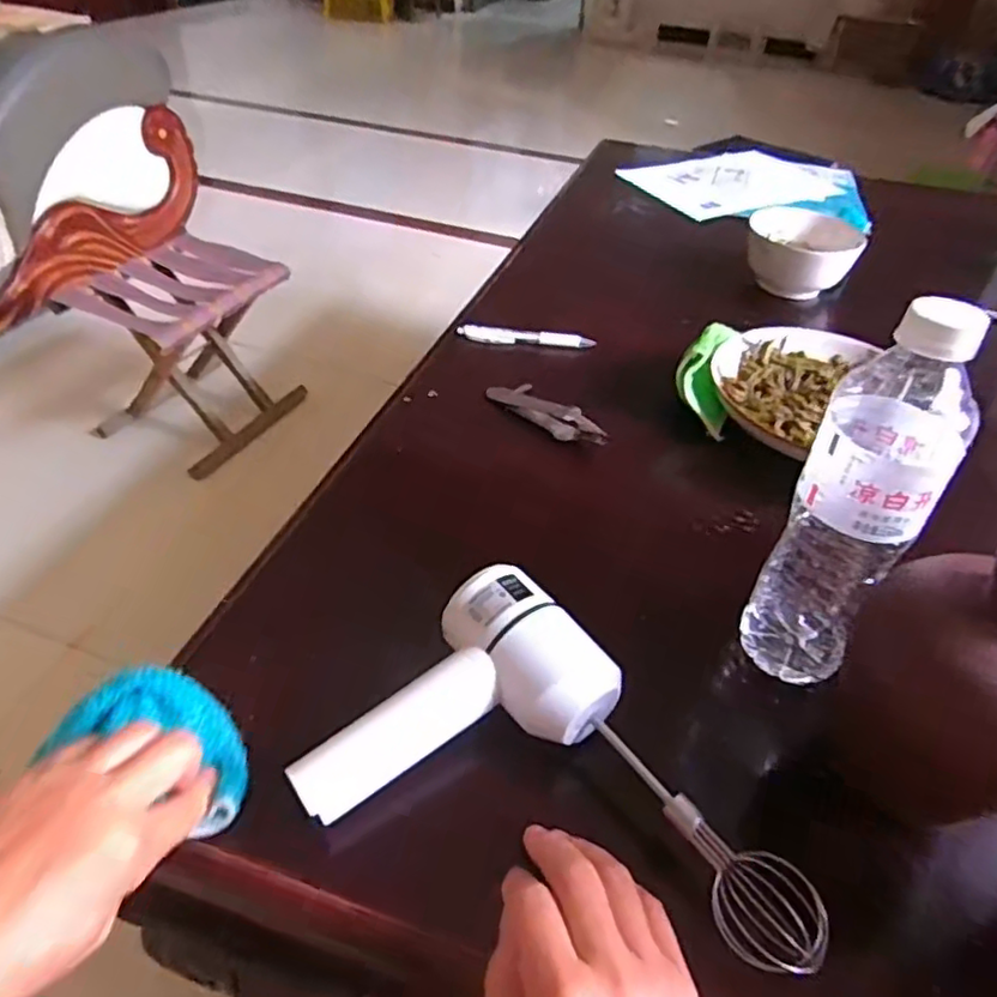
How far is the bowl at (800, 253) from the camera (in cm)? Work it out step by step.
Edge pixels: (747, 244), (867, 244)
Real span ≈ 14.2 cm
Span in the image = 867 − 747 = 120 px
Focal length ≈ 720 px
Depth = focal length × real span / span in the image = 720 × 14.2 / 120 = 85.2 cm
